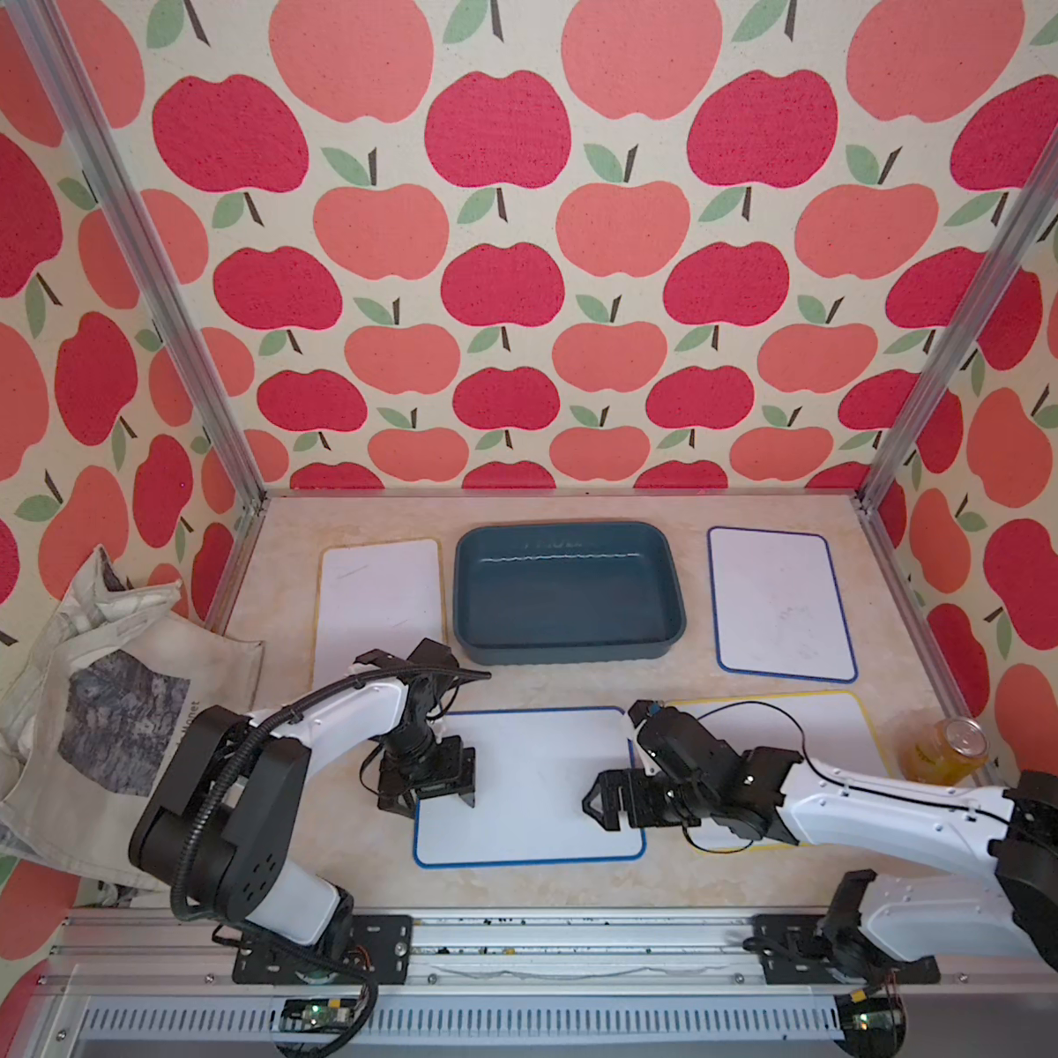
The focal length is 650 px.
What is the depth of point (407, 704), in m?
0.66
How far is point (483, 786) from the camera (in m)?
0.90
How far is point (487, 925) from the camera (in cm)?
78.6
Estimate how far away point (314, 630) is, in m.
1.04
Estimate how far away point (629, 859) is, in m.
0.82
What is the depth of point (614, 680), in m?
0.98
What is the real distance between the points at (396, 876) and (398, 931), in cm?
6.4
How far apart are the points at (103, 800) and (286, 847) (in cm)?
46.4
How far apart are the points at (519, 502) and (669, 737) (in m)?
0.65
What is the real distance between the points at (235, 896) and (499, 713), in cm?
53.3
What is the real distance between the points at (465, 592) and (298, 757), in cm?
61.8
